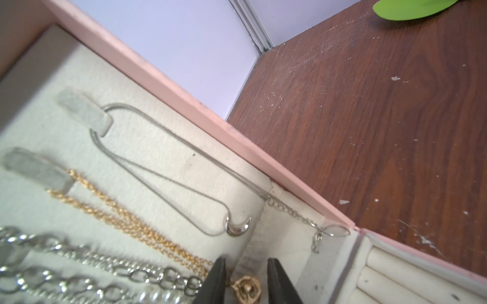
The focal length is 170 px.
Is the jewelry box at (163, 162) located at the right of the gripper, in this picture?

no

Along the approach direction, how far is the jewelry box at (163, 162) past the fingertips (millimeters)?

12 mm

